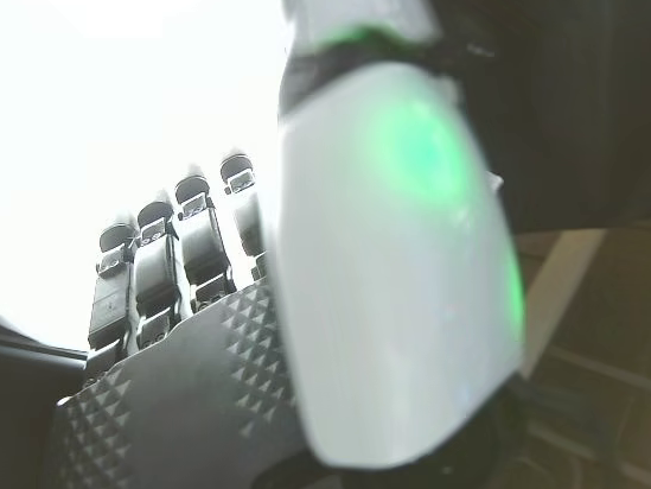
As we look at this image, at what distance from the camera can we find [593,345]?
1954 millimetres

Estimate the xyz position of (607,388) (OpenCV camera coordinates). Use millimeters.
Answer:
(1402, 711, 1830)

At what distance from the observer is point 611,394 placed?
71.30 inches

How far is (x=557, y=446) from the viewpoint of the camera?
1.811 metres

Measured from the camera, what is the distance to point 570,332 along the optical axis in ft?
6.591

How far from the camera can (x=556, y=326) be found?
6.543 ft

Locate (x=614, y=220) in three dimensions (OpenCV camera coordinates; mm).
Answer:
(665, -57, 884)

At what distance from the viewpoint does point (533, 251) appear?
86.96 inches

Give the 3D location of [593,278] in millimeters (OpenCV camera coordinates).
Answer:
(1493, 186, 2124)

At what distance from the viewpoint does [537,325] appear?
78.58 inches

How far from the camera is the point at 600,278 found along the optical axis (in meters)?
2.118

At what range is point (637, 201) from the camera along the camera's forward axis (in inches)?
33.26
